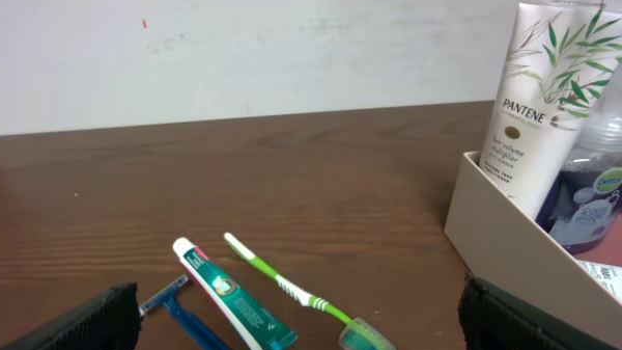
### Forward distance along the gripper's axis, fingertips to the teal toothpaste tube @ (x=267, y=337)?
10.1 cm

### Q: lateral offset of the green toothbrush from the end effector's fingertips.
right 5.4 cm

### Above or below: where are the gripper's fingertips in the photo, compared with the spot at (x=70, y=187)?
below

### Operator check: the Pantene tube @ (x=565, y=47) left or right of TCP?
right

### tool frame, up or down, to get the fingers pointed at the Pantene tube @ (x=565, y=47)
up

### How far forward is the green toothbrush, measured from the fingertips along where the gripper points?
8.8 cm

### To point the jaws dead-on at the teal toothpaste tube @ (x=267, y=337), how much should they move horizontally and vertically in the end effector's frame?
left 1.7 cm, down 14.3 cm

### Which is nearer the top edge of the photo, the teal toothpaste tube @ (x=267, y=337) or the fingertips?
the fingertips

